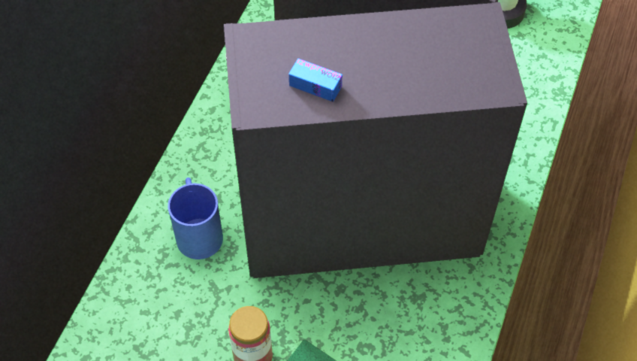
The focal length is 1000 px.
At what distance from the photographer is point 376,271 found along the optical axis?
167.2cm

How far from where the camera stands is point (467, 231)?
63.23 inches

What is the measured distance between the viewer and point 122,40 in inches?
73.35

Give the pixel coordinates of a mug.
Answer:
(194, 211)

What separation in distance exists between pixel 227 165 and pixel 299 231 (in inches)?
11.50

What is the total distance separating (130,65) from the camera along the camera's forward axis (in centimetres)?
193.0

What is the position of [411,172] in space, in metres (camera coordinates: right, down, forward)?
(0.134, -0.011, 1.440)

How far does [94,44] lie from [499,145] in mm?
763

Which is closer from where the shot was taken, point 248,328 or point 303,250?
point 248,328

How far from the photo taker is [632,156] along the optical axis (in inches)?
99.85

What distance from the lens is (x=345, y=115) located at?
4.331 feet

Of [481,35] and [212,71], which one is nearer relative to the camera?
[481,35]

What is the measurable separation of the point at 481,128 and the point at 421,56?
129 mm

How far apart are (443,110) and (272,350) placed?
50.0cm

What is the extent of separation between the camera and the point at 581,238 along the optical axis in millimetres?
2504

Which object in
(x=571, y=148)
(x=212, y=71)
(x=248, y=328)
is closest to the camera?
(x=248, y=328)

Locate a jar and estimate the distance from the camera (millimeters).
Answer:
(250, 335), 1472 millimeters

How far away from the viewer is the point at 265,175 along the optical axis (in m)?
1.405

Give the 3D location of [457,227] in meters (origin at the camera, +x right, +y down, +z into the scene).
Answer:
(0.221, 0.075, 1.592)
